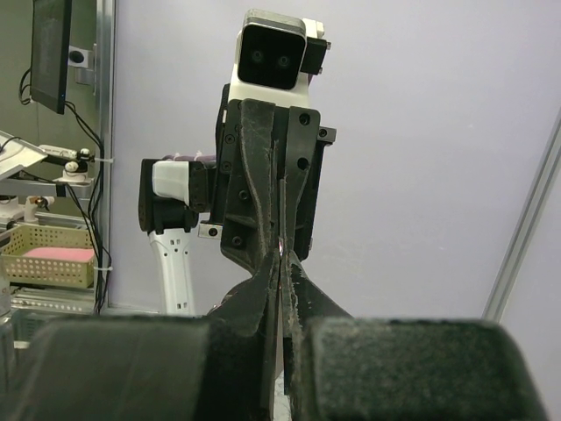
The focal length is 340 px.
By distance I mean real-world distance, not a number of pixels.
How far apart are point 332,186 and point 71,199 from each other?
3.274 ft

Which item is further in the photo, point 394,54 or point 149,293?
point 149,293

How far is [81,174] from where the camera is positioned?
1.682 m

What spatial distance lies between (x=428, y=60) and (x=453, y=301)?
61.4cm

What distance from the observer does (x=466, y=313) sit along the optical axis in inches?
36.67

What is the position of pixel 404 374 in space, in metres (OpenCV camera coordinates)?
(0.011, 0.015, 0.031)

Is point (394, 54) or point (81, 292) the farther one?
point (81, 292)

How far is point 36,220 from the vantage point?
1.223 meters

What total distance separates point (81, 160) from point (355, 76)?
5.019 ft

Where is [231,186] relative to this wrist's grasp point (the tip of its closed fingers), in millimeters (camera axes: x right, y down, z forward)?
(-32, -36, 70)

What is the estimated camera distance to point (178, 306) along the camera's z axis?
1.783 ft

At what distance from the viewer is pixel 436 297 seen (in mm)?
912

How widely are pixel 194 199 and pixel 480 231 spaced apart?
77.7cm

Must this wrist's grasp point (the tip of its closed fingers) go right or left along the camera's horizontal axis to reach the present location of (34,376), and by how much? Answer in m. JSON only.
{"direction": "left", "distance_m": 0.022}

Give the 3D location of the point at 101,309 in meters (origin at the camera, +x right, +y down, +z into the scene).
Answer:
(-0.446, 0.231, 0.832)

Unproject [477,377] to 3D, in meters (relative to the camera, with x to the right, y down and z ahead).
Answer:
(0.018, 0.015, 0.031)

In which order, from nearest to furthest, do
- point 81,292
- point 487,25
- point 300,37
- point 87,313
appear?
point 300,37, point 487,25, point 87,313, point 81,292

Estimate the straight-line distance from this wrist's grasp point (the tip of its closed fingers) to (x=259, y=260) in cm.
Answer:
3.0

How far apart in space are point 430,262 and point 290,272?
860 mm

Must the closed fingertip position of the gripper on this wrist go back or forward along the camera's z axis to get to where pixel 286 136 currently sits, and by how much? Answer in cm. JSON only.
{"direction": "forward", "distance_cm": 6.5}

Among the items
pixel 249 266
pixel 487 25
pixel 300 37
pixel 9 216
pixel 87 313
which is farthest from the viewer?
pixel 9 216

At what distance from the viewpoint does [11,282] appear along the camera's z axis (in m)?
0.881

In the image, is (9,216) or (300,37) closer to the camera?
(300,37)

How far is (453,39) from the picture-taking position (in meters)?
0.727

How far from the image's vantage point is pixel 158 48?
0.694 meters

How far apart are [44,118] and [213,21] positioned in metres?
2.044

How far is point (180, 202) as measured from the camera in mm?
567
